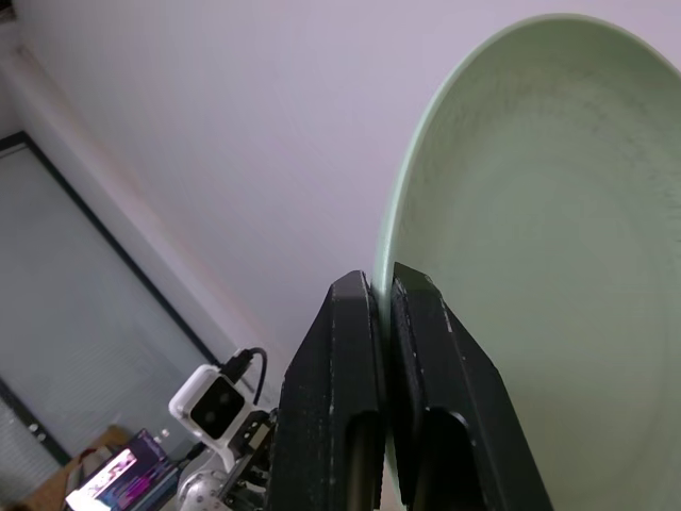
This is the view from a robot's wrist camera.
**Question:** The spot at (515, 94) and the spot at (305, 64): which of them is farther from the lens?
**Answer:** the spot at (305, 64)

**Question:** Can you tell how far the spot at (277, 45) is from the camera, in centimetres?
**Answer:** 83.2 centimetres

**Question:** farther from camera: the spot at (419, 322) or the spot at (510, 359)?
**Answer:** the spot at (510, 359)

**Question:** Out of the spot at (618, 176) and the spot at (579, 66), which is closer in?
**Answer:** the spot at (579, 66)

